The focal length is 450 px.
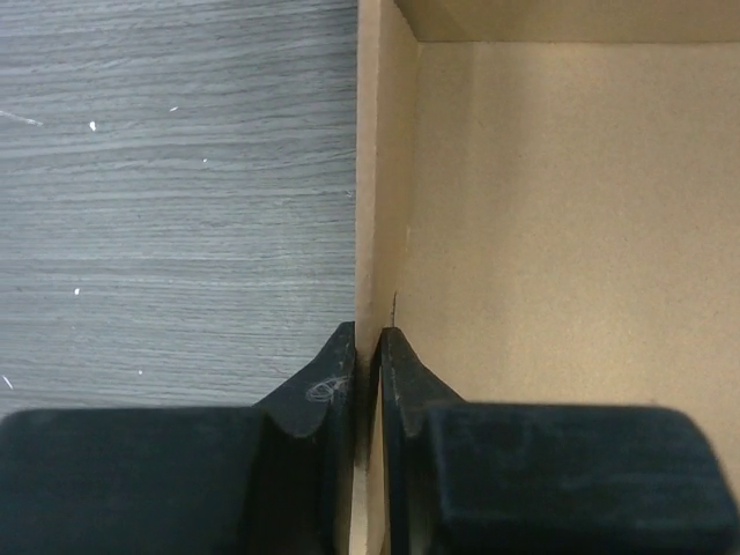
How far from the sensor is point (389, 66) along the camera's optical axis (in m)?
0.117

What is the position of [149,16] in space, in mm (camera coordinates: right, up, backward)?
(-81, 96, -163)

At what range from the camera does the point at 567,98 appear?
0.151 meters

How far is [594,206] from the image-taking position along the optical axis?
0.522 ft

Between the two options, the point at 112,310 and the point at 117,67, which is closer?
the point at 117,67

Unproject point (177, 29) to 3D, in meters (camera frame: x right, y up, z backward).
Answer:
(-0.071, 0.091, -0.163)

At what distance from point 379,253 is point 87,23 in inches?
5.76

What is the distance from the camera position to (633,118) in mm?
149

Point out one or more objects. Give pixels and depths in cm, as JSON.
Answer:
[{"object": "box", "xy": [555, 231], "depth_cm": 16.4}]

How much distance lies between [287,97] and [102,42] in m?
0.075

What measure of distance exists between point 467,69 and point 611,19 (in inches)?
1.72

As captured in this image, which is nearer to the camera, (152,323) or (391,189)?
(391,189)

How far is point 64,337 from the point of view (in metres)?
0.208

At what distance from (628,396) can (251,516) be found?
172 millimetres

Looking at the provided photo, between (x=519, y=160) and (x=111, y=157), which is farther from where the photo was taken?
(x=111, y=157)

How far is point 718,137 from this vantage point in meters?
0.147

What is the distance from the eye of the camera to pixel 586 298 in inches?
6.60

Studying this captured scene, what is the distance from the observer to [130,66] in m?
0.169
